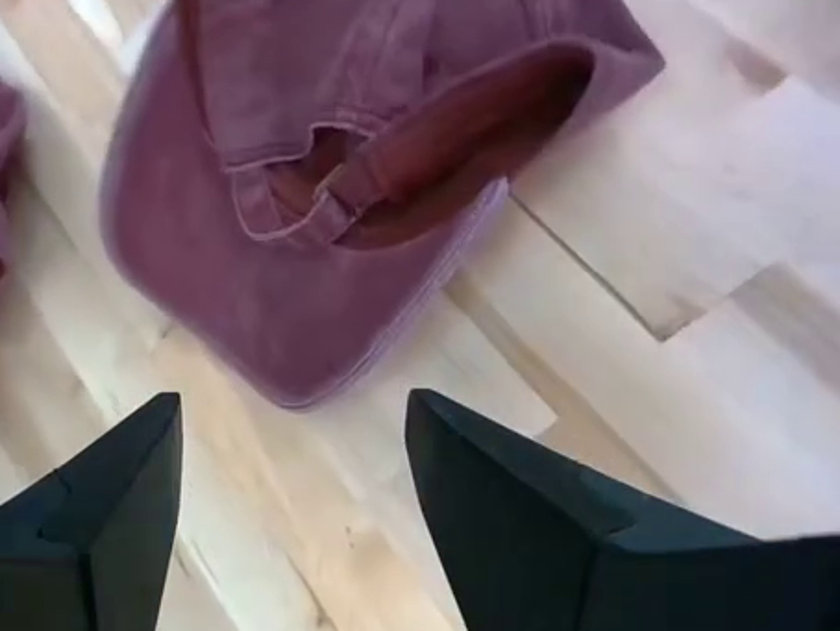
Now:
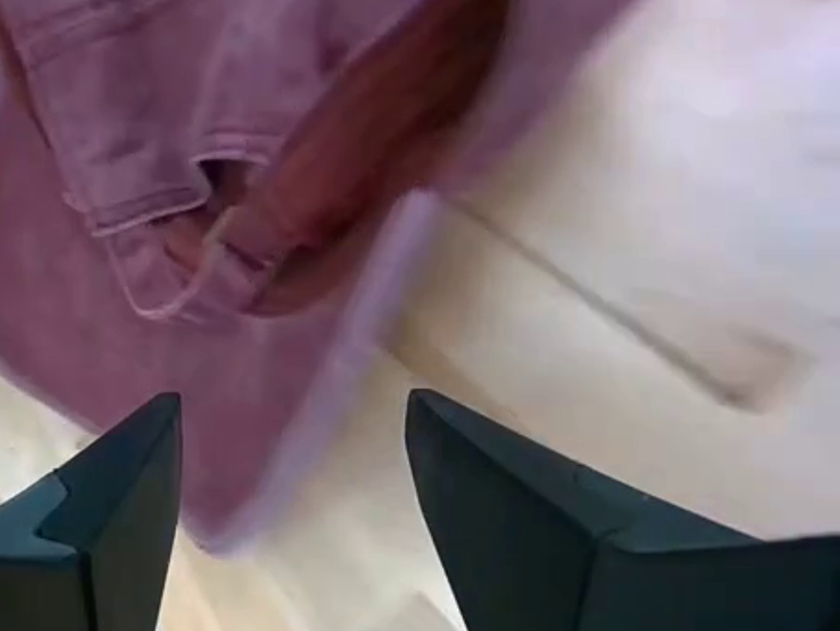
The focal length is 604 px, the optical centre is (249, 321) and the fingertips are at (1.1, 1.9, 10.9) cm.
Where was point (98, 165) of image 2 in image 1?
[236, 117]
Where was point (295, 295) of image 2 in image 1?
[378, 236]
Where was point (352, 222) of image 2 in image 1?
[430, 188]
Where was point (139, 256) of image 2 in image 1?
[253, 191]
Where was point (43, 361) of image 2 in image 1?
[151, 263]
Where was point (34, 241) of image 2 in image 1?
[168, 167]
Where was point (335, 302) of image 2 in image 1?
[416, 246]
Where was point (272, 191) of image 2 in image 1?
[377, 159]
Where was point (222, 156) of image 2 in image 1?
[338, 126]
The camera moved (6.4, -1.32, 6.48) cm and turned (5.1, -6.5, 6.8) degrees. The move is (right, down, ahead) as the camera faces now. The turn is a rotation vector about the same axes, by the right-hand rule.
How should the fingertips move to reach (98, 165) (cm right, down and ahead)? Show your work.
Same point in image 1: (236, 117)
Lens distortion: small
Corrected for the turn = (236, 117) rotated by (-5.1, 6.5, -6.8) degrees = (284, 174)
Parallax in x = 284 - 98 = 186 px
Pixels from centre = 284 - 249 = 35 px
Depth = (focal length * move right - pixels from centre * move ahead) / parallax = (604 * 6.4 - 35 * 6.48) / 186 = (3865.6 - 226.8) / 186 = 3638.8 / 186 = 19.6 cm
Right of the camera = (x - centre x) * depth / focal length = (98 - 249) * 19.6 / 604 = -4.9 cm
Down from the camera = (y - centre y) * depth / focal length = (165 - 321) * 19.6 / 604 = -5.1 cm
Offset = (right, down, depth) - fingertips = (-4.9, -5.1, 19.6) - (1.1, 1.9, 10.9) = (-6.0, -7.0, 8.7) cm
Between the fingers? no
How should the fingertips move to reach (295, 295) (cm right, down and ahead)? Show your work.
Same point in image 1: (378, 236)
Lens distortion: small
Corrected for the turn = (378, 236) rotated by (-5.1, 6.5, -6.8) degrees = (442, 269)
Parallax in x = 442 - 295 = 147 px
Pixels from centre = 442 - 249 = 193 px
Depth = (focal length * move right - pixels from centre * move ahead) / parallax = (604 * 6.4 - 193 * 6.48) / 147 = (3865.6 - 1250.64) / 147 = 2614.96 / 147 = 17.8 cm
Right of the camera = (x - centre x) * depth / focal length = (295 - 249) * 17.8 / 604 = 1.4 cm
Down from the camera = (y - centre y) * depth / focal length = (295 - 321) * 17.8 / 604 = -0.8 cm
Offset = (right, down, depth) - fingertips = (1.4, -0.8, 17.8) - (1.1, 1.9, 10.9) = (0.3, -2.7, 6.9) cm
Between the fingers? no
